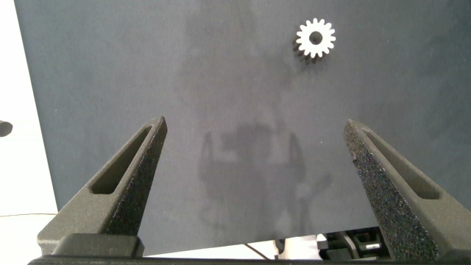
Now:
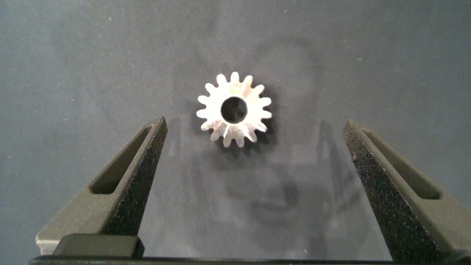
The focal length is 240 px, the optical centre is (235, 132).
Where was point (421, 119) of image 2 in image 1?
[414, 87]
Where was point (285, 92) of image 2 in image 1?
[341, 45]
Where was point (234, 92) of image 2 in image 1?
[319, 28]
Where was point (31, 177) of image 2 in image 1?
[190, 43]
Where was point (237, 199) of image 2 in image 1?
[294, 96]
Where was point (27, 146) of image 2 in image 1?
[196, 27]
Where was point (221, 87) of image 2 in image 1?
[314, 24]
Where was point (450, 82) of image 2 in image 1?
[437, 71]
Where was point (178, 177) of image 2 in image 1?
[267, 71]
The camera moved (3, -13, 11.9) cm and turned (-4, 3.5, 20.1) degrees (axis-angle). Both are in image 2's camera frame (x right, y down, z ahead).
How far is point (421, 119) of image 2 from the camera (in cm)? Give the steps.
In image 1: (414, 87)
Lens distortion: small
Without the rotation = (414, 87) rotated by (4, -3.5, -20.1) degrees = (368, 16)
Shift in y = 16 - 119 = -103 px
Pixels from centre = 16 - 132 = -116 px
Depth = (focal length · move down - pixels from centre · move ahead) / shift = (240 · (-13) - (-116) · 11.9) / (-103) = (-3120 - (-1380.4)) / (-103) = -1739.6 / (-103) = 16.9 cm
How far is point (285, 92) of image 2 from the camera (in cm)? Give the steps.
In image 1: (341, 45)
Lens distortion: small
Without the rotation = (341, 45) rotated by (4, -3.5, -20.1) degrees = (288, -2)
Shift in y = -2 - 92 = -94 px
Pixels from centre = -2 - 132 = -134 px
Depth = (focal length · move down - pixels from centre · move ahead) / shift = (240 · (-13) - (-134) · 11.9) / (-94) = (-3120 - (-1594.6)) / (-94) = -1525.4 / (-94) = 16.2 cm
